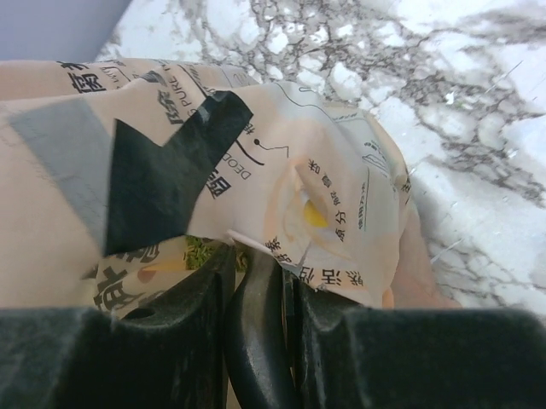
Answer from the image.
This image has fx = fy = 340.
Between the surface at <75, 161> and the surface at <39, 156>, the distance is 0.8 cm.
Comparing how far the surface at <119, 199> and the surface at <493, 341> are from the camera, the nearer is the surface at <493, 341>.
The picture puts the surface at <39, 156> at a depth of 8.7 cm.
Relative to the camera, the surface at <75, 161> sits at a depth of 9.1 cm.
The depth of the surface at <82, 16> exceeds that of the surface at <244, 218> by 38.7 cm.
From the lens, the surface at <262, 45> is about 33.4 cm away.
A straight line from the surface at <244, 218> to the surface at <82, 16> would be 55.5 cm long.
